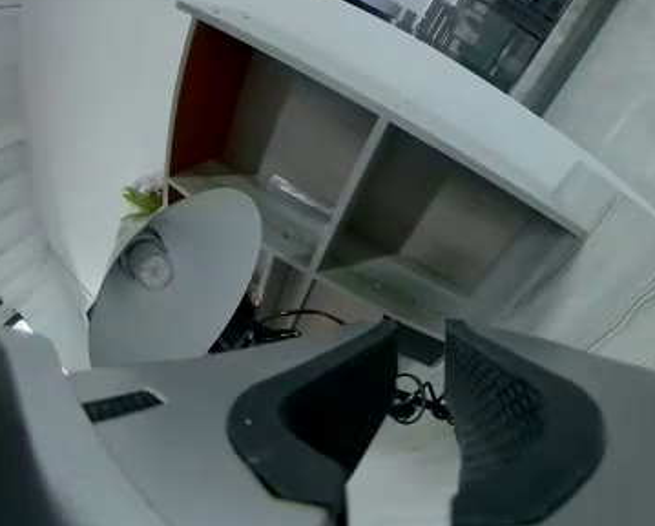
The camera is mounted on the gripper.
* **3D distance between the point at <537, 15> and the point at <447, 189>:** 308 cm
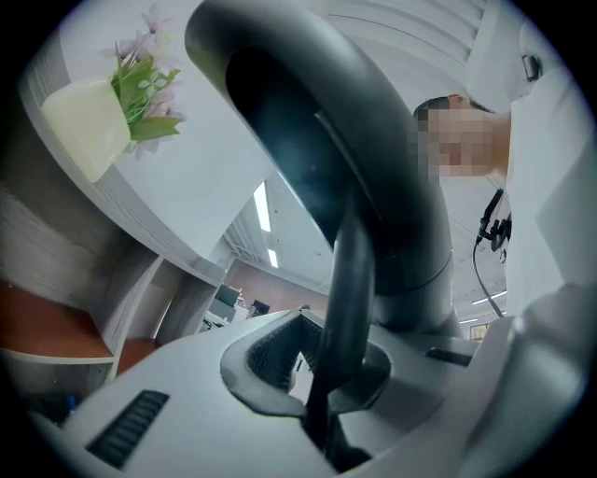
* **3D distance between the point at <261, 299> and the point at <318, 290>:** 190 cm
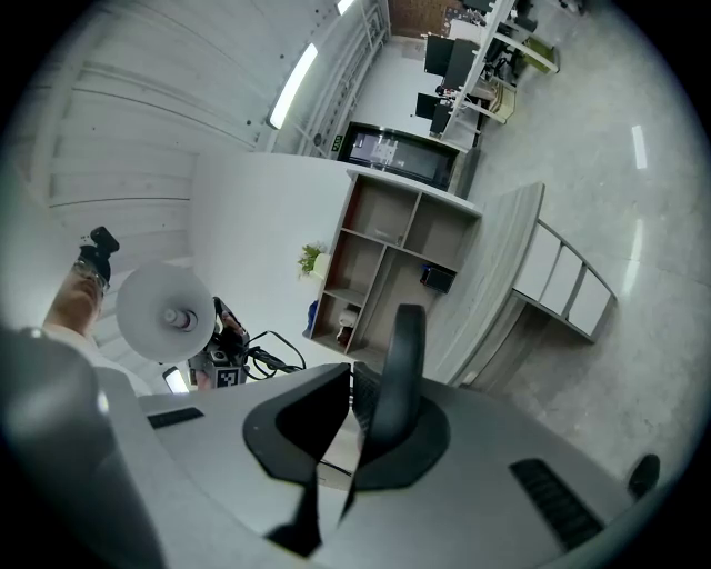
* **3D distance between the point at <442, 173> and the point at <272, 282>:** 367 cm
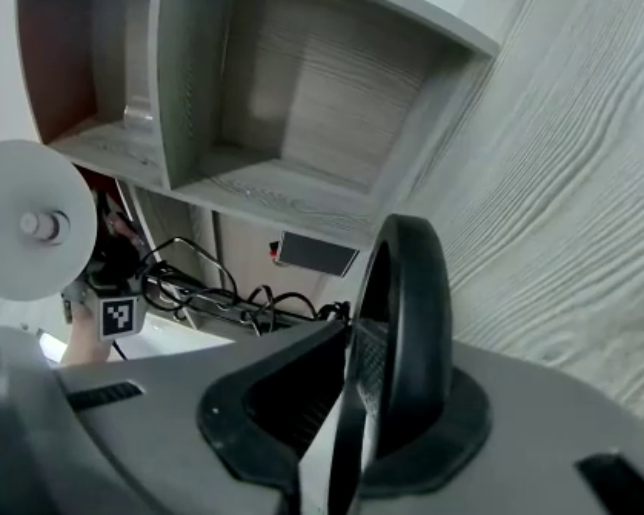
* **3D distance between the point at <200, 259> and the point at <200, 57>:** 50 cm
